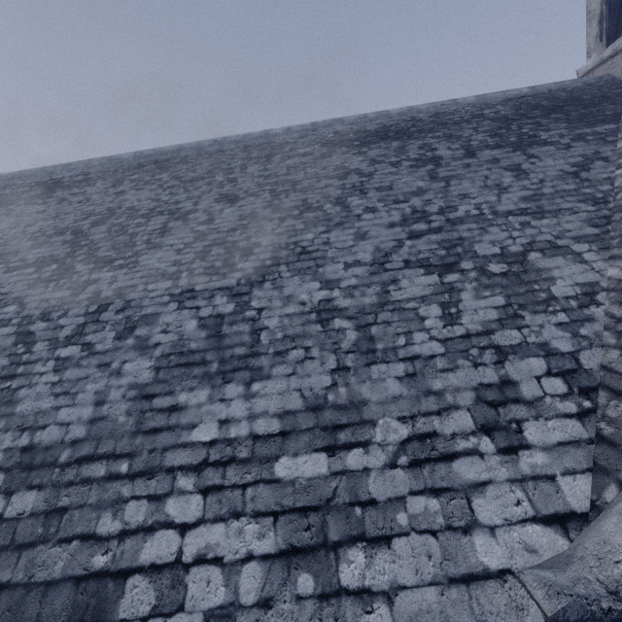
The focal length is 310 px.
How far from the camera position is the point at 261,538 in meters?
2.84

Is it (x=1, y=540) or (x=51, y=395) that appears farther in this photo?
(x=51, y=395)

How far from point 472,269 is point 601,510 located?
2.91m

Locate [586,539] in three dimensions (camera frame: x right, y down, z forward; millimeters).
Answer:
(2149, 1785, 2426)

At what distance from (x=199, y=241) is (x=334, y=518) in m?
4.67

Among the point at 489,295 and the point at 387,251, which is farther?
the point at 387,251

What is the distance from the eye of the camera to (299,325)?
419 centimetres

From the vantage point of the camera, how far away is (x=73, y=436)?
3605mm

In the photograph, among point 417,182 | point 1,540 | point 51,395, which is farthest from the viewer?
point 417,182

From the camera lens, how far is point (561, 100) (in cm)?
713

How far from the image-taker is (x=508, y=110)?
7168 millimetres

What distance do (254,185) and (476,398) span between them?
5.65 m

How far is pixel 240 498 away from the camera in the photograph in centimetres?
306

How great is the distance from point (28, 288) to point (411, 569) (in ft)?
22.3

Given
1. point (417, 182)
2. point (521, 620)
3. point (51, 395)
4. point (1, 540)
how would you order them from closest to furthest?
point (521, 620) < point (1, 540) < point (51, 395) < point (417, 182)

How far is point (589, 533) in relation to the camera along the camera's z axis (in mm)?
2463

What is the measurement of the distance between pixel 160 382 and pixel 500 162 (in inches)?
271

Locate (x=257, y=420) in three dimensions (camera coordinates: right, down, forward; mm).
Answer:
(-606, 1228, 3492)

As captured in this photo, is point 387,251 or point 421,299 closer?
point 421,299

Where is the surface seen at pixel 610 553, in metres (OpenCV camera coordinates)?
(2.14, 1.73, 2.22)

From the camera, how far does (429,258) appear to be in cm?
466

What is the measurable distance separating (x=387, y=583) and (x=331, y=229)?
4530 millimetres

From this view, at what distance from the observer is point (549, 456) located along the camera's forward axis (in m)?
2.99
